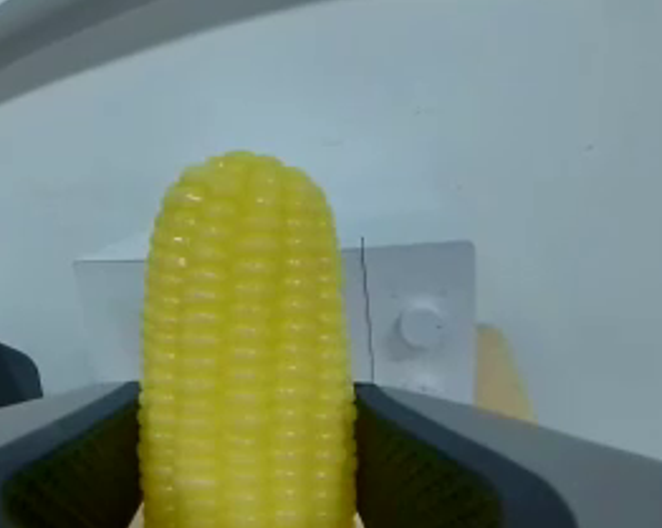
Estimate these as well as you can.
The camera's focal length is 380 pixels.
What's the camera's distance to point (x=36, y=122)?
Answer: 73.3 centimeters
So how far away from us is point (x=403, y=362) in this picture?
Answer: 36.8 centimeters
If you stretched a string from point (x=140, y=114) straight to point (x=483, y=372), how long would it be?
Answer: 78.4 centimeters
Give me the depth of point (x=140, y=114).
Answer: 68.3 centimeters
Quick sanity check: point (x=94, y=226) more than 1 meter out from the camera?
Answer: no
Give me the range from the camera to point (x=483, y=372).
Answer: 56.2 centimeters
